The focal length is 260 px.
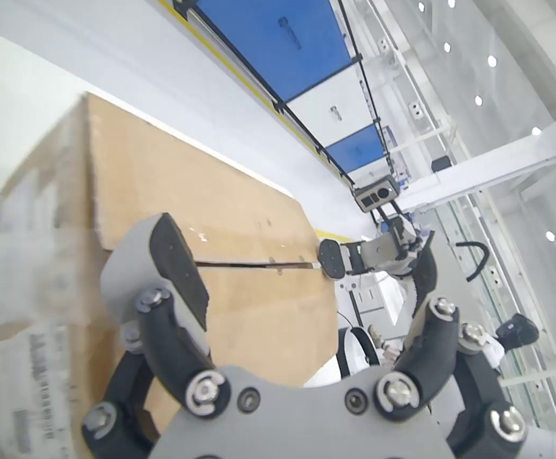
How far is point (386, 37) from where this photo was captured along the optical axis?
526.3cm

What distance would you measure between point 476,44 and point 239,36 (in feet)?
18.81

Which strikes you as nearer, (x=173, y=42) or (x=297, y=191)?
(x=173, y=42)

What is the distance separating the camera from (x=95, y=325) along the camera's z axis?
0.420 ft

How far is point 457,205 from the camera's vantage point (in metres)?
6.27

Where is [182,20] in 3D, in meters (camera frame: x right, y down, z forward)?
(-0.741, -1.600, 1.891)

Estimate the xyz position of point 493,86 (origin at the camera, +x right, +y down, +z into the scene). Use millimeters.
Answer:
(4718, -3155, 4856)

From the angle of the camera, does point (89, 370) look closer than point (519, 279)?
Yes

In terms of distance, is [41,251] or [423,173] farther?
[423,173]

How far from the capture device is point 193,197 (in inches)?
8.20

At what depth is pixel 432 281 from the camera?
0.09 m

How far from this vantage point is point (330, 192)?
3.98 m

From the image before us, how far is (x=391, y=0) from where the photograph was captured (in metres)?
5.54

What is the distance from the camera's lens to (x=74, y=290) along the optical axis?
0.13 meters

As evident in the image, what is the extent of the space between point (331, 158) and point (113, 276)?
4.74m

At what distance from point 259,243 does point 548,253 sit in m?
7.75

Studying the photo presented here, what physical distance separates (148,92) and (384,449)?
1693mm

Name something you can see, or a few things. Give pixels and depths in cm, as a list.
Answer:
- side label (35, 366): 14.5 cm
